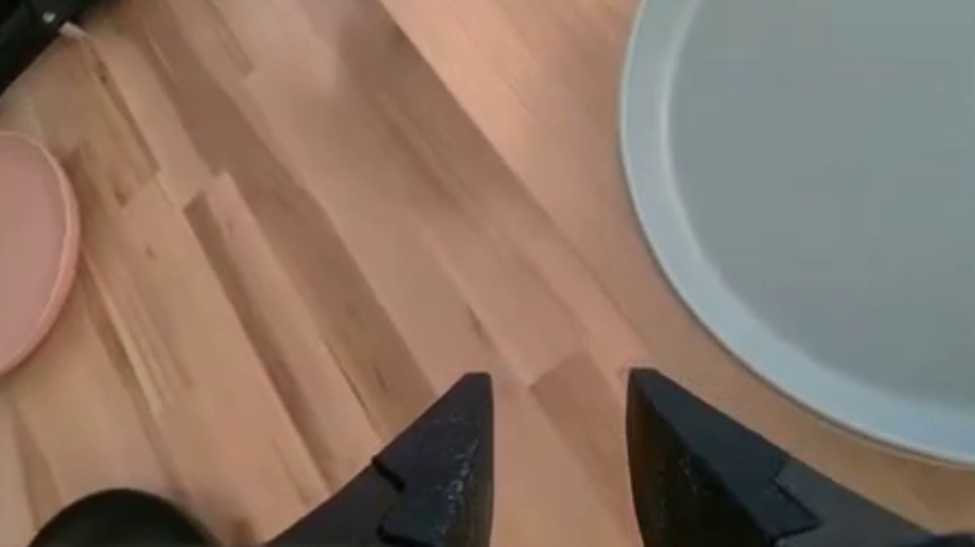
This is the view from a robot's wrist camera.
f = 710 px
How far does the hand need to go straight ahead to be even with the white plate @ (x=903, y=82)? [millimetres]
105 millimetres
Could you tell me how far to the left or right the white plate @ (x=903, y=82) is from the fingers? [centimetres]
right: 10.1 centimetres
